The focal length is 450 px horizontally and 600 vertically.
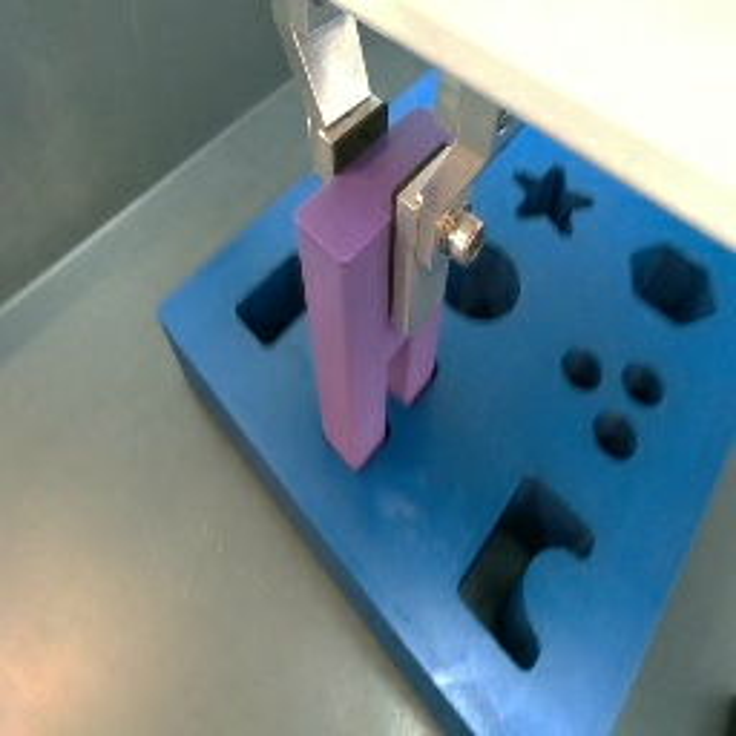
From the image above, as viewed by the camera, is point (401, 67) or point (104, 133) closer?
point (104, 133)

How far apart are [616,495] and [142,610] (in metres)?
0.21

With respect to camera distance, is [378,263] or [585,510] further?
[585,510]

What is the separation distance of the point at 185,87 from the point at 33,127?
0.10 metres

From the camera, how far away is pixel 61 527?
228 millimetres

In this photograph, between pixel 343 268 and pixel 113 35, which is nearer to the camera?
pixel 343 268

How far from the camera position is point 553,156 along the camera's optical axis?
0.871ft

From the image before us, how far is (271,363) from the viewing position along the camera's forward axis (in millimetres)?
207

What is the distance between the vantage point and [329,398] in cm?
16.8

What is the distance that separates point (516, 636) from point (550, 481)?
4.7 cm

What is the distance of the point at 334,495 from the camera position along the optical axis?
0.586ft

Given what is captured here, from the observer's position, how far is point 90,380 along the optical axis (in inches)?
10.47

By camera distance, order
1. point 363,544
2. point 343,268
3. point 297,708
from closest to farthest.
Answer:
point 343,268, point 363,544, point 297,708

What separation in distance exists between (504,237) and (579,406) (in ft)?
0.26

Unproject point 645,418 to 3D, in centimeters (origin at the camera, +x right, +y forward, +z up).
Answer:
(12.2, 19.0, -1.6)

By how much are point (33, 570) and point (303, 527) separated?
140mm

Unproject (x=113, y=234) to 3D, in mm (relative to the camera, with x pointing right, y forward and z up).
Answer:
(-177, 320, 72)

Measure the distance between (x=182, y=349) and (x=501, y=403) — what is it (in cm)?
14.8

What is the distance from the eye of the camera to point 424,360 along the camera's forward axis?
186 millimetres

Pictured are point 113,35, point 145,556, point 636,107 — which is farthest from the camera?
point 113,35

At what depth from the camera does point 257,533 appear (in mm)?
224

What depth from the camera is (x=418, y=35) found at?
0.08 metres

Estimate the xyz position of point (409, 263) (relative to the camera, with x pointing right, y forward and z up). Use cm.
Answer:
(1.4, 12.5, 2.2)
